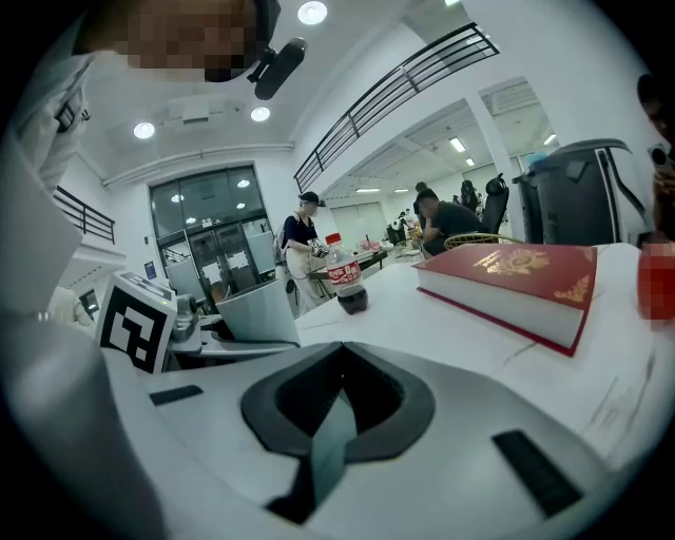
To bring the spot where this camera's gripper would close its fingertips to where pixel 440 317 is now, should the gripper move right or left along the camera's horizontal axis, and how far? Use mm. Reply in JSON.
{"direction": "right", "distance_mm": 151}

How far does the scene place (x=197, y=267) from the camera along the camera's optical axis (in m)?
3.71

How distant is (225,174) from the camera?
4105mm

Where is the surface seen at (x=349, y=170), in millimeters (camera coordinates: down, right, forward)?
(-2213, 216, 3285)

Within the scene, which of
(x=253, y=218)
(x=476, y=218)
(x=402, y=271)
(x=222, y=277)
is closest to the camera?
(x=402, y=271)

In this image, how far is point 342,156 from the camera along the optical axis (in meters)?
3.28

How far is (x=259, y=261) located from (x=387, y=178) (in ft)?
16.15

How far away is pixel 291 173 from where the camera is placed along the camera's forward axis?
5103 mm

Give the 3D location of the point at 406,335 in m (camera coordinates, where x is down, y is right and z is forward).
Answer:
(0.093, 0.091, 0.199)

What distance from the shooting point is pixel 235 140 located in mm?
3622

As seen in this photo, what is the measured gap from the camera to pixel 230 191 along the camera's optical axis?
166.78 inches

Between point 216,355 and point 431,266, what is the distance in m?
0.33

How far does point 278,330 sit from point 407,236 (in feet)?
22.64

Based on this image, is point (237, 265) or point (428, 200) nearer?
point (428, 200)

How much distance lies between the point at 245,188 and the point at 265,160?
1180 mm

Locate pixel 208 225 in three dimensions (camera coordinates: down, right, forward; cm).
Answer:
(-127.1, -392.1, 387.1)

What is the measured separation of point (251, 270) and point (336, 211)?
3883 mm

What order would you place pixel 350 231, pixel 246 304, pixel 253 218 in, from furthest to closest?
pixel 350 231 > pixel 253 218 > pixel 246 304

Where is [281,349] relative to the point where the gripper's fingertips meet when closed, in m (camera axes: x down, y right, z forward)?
(0.025, -0.049, 0.031)

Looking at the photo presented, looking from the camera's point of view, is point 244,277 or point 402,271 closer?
point 402,271

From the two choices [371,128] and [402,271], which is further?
[371,128]

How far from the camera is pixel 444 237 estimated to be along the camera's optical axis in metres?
1.28

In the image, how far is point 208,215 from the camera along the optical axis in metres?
3.88

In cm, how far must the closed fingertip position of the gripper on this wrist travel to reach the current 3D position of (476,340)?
16.5

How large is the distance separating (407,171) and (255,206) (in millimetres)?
4989

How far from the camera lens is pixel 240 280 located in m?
4.42

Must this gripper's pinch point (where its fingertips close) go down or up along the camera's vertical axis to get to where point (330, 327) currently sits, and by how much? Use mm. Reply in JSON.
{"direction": "down", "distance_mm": 61}
